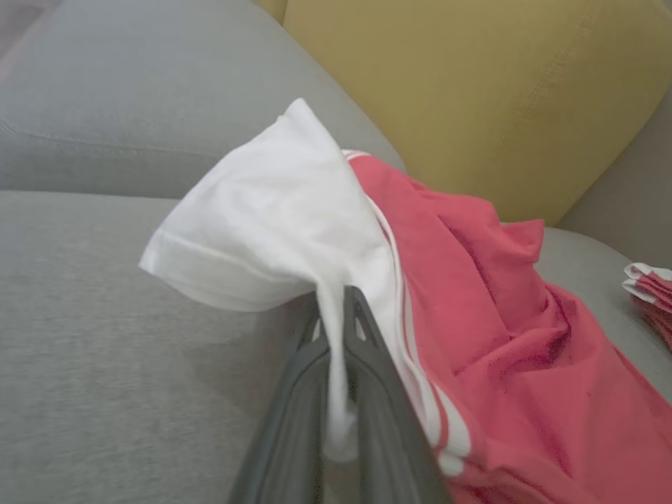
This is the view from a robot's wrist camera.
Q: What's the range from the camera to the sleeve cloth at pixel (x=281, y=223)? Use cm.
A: It's about 11.5 centimeters away.
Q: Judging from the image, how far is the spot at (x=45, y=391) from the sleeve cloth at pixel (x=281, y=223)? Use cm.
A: About 11.6 centimeters, straight-line.
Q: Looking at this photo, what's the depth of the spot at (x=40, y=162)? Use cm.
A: Approximately 32.6 centimeters.
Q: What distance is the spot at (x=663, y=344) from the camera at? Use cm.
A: I'd estimate 32.0 centimeters.
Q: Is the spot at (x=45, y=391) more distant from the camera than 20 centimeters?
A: No
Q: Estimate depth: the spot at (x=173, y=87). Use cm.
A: Depth: 42.8 centimeters.
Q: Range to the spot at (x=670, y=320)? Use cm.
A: It's about 30.9 centimeters away.
